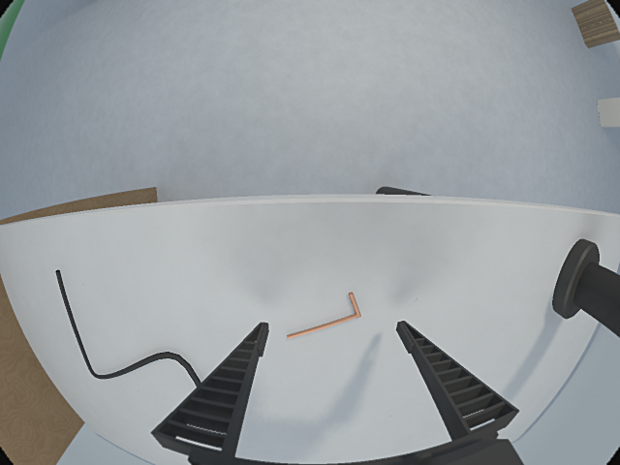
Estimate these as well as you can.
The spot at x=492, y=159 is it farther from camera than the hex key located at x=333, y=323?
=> Yes.
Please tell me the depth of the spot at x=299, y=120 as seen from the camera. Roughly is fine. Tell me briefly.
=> The camera is 83 cm from the spot at x=299, y=120.
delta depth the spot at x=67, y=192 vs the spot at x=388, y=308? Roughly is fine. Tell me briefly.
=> 75 cm farther.
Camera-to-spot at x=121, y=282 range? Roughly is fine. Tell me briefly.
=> That's 14 cm.
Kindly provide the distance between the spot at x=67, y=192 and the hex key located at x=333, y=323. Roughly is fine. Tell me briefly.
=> Roughly 175 cm.
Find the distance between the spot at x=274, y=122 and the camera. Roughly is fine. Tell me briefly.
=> The camera is 84 cm from the spot at x=274, y=122.
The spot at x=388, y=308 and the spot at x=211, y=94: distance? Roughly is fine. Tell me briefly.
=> Just about 102 cm.
